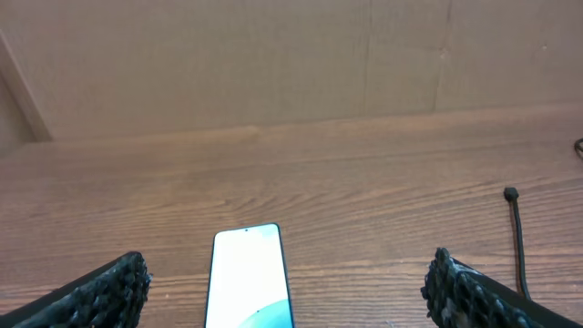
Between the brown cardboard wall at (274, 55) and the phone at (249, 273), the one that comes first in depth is the phone.
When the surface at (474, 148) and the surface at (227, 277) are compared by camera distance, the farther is the surface at (474, 148).
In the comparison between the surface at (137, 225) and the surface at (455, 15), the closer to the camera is the surface at (137, 225).
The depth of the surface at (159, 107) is 60.9 cm.
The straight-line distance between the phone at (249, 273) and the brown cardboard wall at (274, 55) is 41.9 cm.
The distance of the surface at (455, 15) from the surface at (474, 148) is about 25.5 cm.
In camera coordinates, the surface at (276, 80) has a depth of 58.7 cm.
